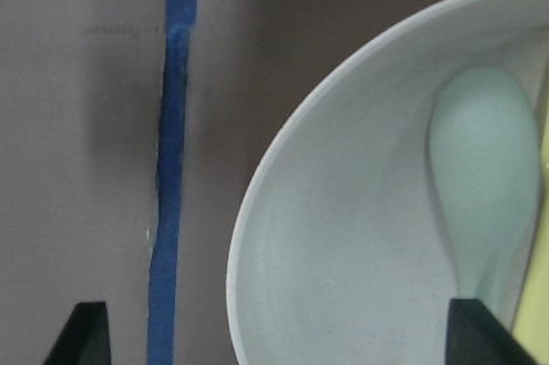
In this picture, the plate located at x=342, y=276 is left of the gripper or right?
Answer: Right.
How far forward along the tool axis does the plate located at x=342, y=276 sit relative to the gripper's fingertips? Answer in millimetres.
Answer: 64 mm.
